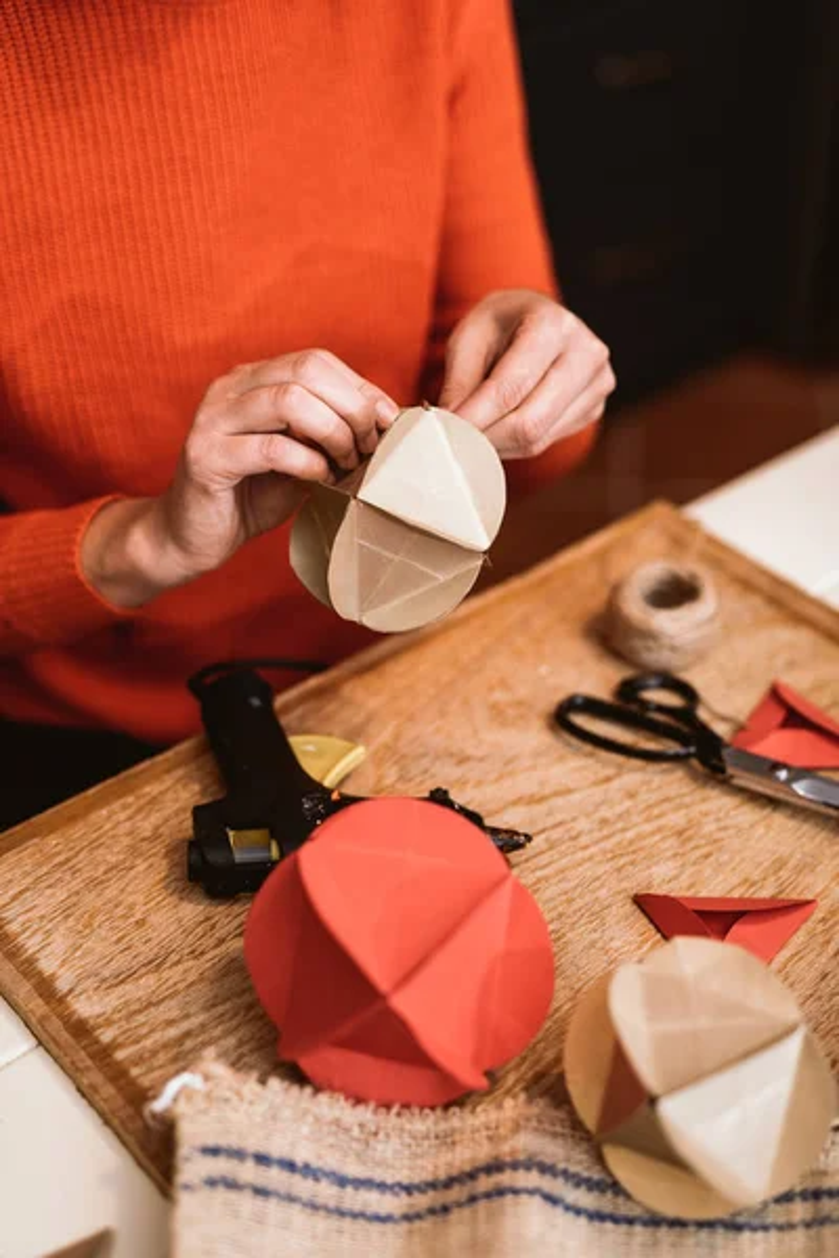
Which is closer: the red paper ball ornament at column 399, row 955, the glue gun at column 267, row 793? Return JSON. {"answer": "red paper ball ornament"}
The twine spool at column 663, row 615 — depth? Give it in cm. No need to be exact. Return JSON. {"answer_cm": 88}
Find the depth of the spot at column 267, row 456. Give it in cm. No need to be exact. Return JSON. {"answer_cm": 79}
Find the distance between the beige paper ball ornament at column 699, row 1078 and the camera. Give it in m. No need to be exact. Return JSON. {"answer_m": 0.65}
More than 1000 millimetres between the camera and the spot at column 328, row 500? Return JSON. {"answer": false}
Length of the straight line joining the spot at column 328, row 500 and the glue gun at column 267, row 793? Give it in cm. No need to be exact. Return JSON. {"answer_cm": 13}
